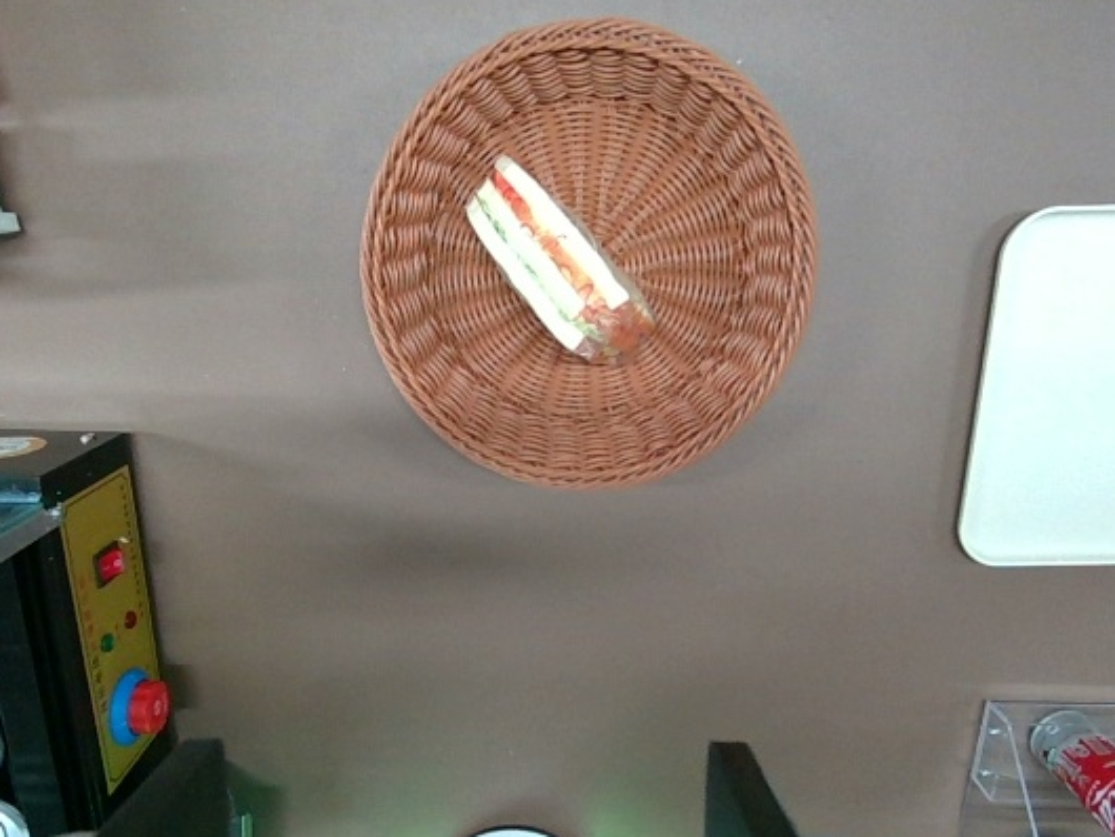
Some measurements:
Need to know the nearer one: the sandwich or the basket. -> The sandwich.
I'd like to know the width of the basket. I need it in m. -> 0.291 m.
